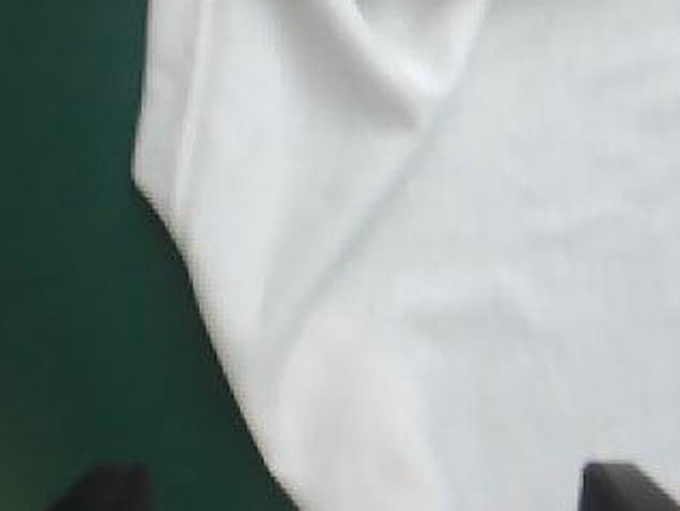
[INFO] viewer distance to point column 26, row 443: 0.313 m
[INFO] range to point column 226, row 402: 0.315 m
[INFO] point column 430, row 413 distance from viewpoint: 0.317 m
